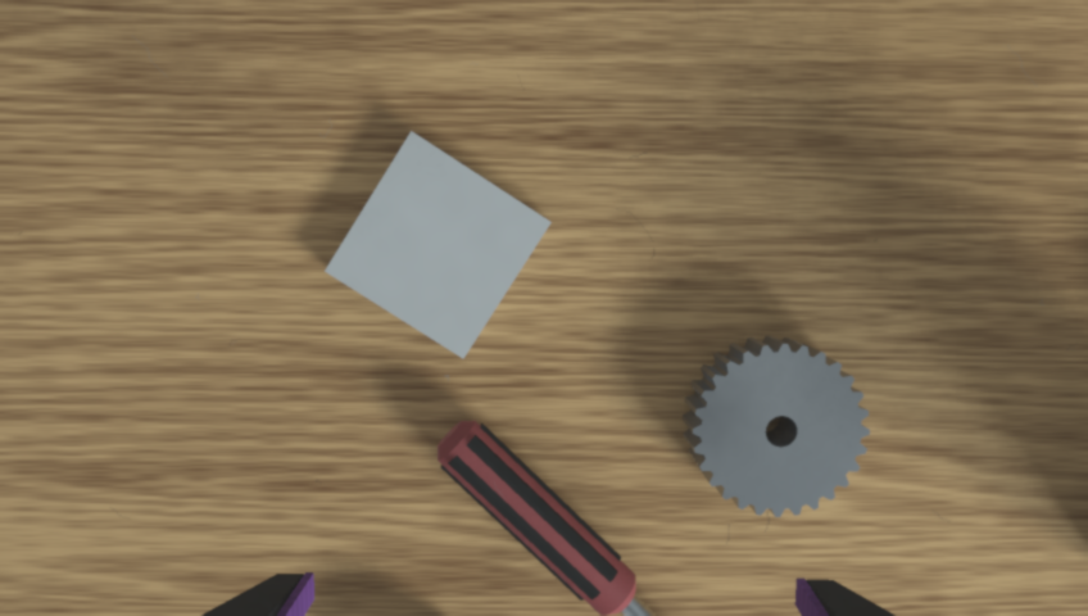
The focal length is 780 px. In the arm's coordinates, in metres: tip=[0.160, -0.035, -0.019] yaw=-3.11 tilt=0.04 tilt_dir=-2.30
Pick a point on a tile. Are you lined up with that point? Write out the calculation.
Tile: pixel (438, 245)
Where the gripper would land: (547, 472)
Gap right in the picture ~ -0.033 m
Gap up in the picture ~ 0.071 m
Picture right, in the arm's axes = (cos(yaw), sin(yaw)) = (cos(-3.11), sin(-3.11)) = (-1.000, -0.032)
Picture up, in the arm's axes = (-sin(yaw), cos(yaw)) = (0.032, -1.000)
Move = gap right * picture right + gap up * picture up = -0.033 * (-1.000, -0.032) + 0.071 * (0.032, -1.000) = (0.035, -0.070) m
Target = tip + move = (0.160, -0.035) + (0.035, -0.070) = (0.195, -0.105) m
Distance to move = sqrt(0.035**2 + (-0.070)**2) = 0.078 m
Lined up (within 0.02 m)? 0.078 >= 0.02, so no
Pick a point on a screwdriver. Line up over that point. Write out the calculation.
Screwdriver: pixel (539, 520)
Where the gripper would land: (547, 472)
Gap right in the picture ~ -0.002 m
Gap up in the picture ~ -0.009 m
Picture right, in the arm's axes = (cos(yaw), sin(yaw)) = (cos(-3.11), sin(-3.11)) = (-1.000, -0.032)
Picture up, in the arm's axes = (-sin(yaw), cos(yaw)) = (0.032, -1.000)
Move = gap right * picture right + gap up * picture up = -0.002 * (-1.000, -0.032) + (-0.009) * (0.032, -1.000) = (0.002, 0.009) m
Target = tip + move = (0.160, -0.035) + (0.002, 0.009) = (0.162, -0.026) m
Distance to move = sqrt(0.002**2 + 0.009**2) = 0.009 m
Lined up before the move (within 0.02 m)? 0.009 < 0.02, so yes
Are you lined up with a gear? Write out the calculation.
Gear: pixel (798, 438)
Where the gripper would land: (547, 472)
Gap right in the picture ~ 0.073 m
Gap up in the picture ~ 0.016 m
Picture right, in the arm's axes = (cos(yaw), sin(yaw)) = (cos(-3.11), sin(-3.11)) = (-1.000, -0.032)
Picture up, in the arm's axes = (-sin(yaw), cos(yaw)) = (0.032, -1.000)
Move = gap right * picture right + gap up * picture up = 0.073 * (-1.000, -0.032) + 0.016 * (0.032, -1.000) = (-0.072, -0.018) m
Target = tip + move = (0.160, -0.035) + (-0.072, -0.018) = (0.088, -0.053) m
Distance to move = sqrt((-0.072)**2 + (-0.018)**2) = 0.074 m
Lined up (within 0.02 m)? 0.074 >= 0.02, so no
